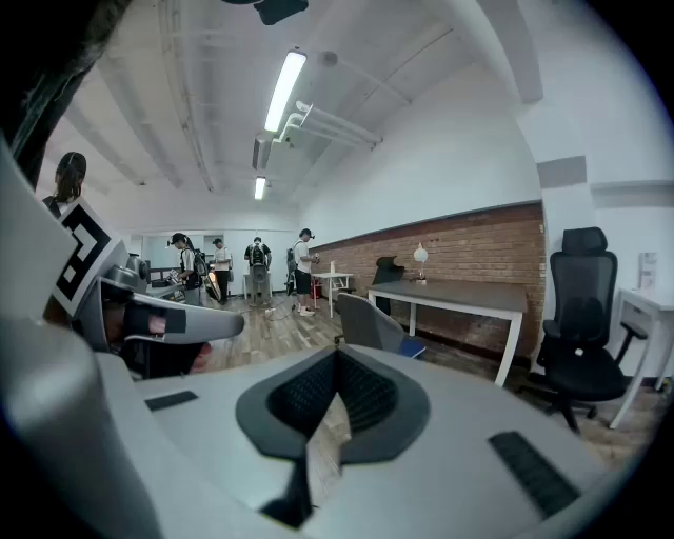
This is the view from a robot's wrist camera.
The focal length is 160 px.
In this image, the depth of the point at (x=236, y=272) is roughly 4.2 m.
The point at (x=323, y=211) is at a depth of 3.5 m.
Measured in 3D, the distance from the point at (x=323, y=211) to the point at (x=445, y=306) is 3.2 m.
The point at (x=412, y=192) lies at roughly 1.6 m from the camera.
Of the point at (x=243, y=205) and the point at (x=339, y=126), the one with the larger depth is the point at (x=243, y=205).
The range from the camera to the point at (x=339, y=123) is 1.6 m.
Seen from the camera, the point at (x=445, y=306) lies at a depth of 0.8 m.
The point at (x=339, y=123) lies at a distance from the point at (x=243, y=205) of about 3.9 m.
